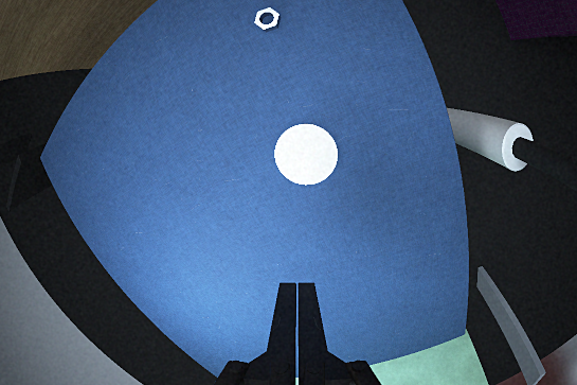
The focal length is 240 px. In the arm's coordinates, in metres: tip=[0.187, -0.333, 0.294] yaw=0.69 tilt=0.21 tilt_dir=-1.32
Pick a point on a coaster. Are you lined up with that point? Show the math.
Coaster: pixel (306, 154)
Where the gripper would land: (313, 162)
Offset right in the image ~ -0.010 m
Offset up in the image ~ 0.012 m
Image right, in the arm's axes = (cos(yaw), sin(yaw)) = (cos(0.69), sin(0.69)) = (0.771, 0.637)
Image up, in the arm's axes = (-sin(yaw), cos(yaw)) = (-0.637, 0.771)
Move = offset right * image right + offset up * image up = -0.010 * (0.771, 0.637) + 0.012 * (-0.637, 0.771) = (-0.015, 0.003) m
Goal = tip + move = (0.187, -0.333) + (-0.015, 0.003) = (0.172, -0.330) m
Length of the move = sqrt((-0.015)**2 + 0.003**2) = 0.015 m
Lined up (within 0.02 m)? 0.015 < 0.02, so yes
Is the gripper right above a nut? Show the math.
Nut: pixel (264, 15)
Where the gripper would land: (313, 162)
Offset right in the image ~ -0.074 m
Offset up in the image ~ 0.229 m
Image right, in the arm's axes = (cos(yaw), sin(yaw)) = (cos(0.69), sin(0.69)) = (0.771, 0.637)
Image up, in the arm's axes = (-sin(yaw), cos(yaw)) = (-0.637, 0.771)
Move = offset right * image right + offset up * image up = -0.074 * (0.771, 0.637) + 0.229 * (-0.637, 0.771) = (-0.203, 0.129) m
Goal = tip + move = (0.187, -0.333) + (-0.203, 0.129) = (-0.016, -0.204) m
Length of the move = sqrt((-0.203)**2 + 0.129**2) = 0.241 m
Lined up (within 0.02 m)? 0.241 >= 0.02, so no
